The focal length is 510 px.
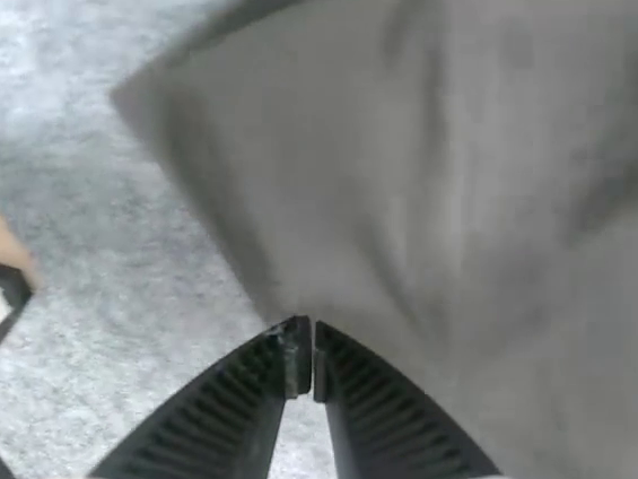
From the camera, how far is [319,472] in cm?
20.2

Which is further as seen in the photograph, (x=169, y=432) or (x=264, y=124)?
(x=264, y=124)

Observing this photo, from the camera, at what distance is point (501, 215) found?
0.147m

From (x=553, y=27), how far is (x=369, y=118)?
0.050 metres

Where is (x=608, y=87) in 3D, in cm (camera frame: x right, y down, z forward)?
(7.4, -3.9, 12.9)

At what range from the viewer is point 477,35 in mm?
126

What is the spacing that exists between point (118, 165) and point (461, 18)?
0.101 meters

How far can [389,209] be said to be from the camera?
0.489 ft

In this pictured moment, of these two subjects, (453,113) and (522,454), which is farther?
(522,454)

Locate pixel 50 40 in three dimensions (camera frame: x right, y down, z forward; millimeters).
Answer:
(-68, -50, 134)

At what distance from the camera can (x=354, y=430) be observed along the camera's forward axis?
0.094 meters

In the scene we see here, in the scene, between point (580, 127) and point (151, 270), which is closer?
point (580, 127)

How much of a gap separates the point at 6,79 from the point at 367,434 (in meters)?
0.128

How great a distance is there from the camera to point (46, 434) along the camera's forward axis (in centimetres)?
20.2

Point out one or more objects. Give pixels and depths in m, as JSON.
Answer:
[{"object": "dark green shirt", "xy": [459, 205], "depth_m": 0.147}]

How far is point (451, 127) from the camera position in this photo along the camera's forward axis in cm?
13.7

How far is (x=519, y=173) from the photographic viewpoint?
141 mm

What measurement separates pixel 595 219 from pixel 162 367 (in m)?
0.151
